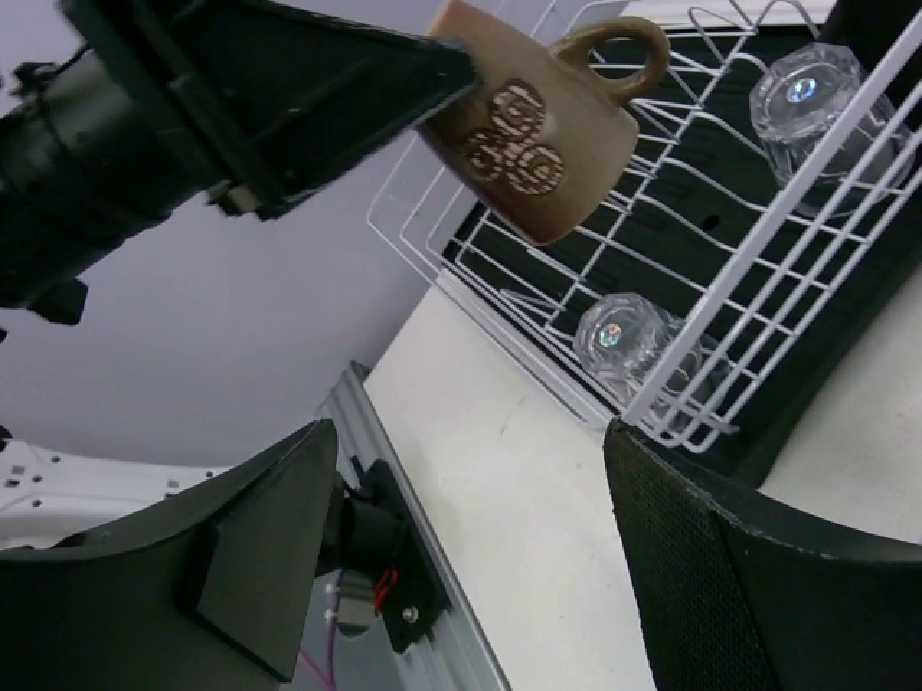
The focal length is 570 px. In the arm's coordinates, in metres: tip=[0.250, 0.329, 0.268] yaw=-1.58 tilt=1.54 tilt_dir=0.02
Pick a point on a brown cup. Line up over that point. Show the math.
Brown cup: pixel (539, 140)
Spot straight below the gripper: (814, 594)
Gap right in the picture ≈ 0.028 m (measured in the arm's xy plane; from this camera angle, the point appears left of the landing spot)
Gap up in the picture ≈ 0.109 m
Picture right, in the arm's axes = (cos(yaw), sin(yaw)) = (cos(-1.58), sin(-1.58)) = (-0.009, -1.000)
Picture up, in the arm's axes = (-sin(yaw), cos(yaw)) = (1.000, -0.009)
Move = gap right × picture right + gap up × picture up = 0.028 × (-0.009, -1.000) + 0.109 × (1.000, -0.009) = (0.109, -0.029) m
New position = tip + move = (0.250, 0.329) + (0.109, -0.029) = (0.359, 0.300) m
Length of the move = √(0.109² + (-0.029)²) = 0.113 m
Lined up before moving (within 0.02 m)? 0.113 ≥ 0.02, so no
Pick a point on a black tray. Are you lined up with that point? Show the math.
Black tray: pixel (744, 454)
Spot straight below the gripper: (814, 594)
Gap right in the picture ≈ 0.001 m
Gap up in the picture ≈ 0.063 m
Picture right, in the arm's axes = (cos(yaw), sin(yaw)) = (cos(-1.58), sin(-1.58)) = (-0.009, -1.000)
Picture up, in the arm's axes = (-sin(yaw), cos(yaw)) = (1.000, -0.009)
Move = gap right × picture right + gap up × picture up = 0.001 × (-0.009, -1.000) + 0.063 × (1.000, -0.009) = (0.063, -0.002) m
New position = tip + move = (0.250, 0.329) + (0.063, -0.002) = (0.313, 0.327) m
Length of the move = √(0.063² + (-0.002)²) = 0.063 m
Lined up (within 0.02 m)? 0.063 ≥ 0.02, so no
